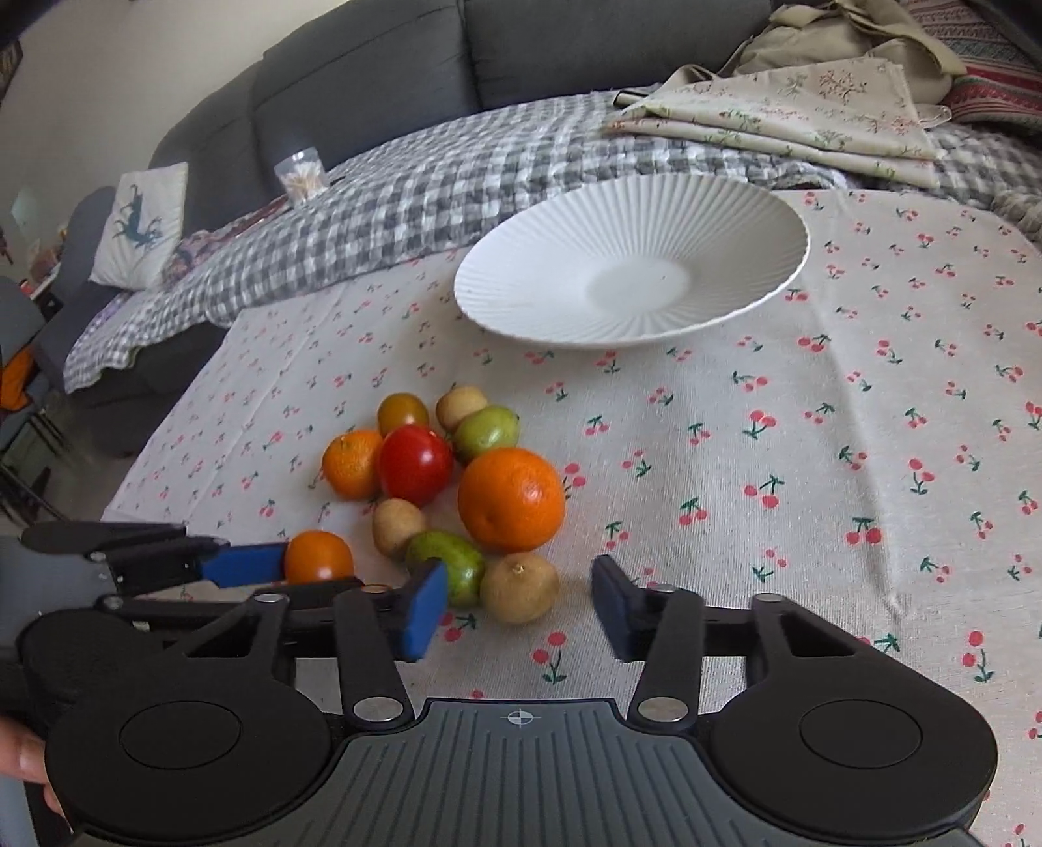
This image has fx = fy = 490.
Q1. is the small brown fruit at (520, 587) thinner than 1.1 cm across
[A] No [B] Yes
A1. A

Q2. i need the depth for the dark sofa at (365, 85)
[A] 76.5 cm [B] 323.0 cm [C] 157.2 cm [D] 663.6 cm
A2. A

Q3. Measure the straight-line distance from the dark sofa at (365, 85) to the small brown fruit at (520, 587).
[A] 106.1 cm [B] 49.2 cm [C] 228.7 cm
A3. A

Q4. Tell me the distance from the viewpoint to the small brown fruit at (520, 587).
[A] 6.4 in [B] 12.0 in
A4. A

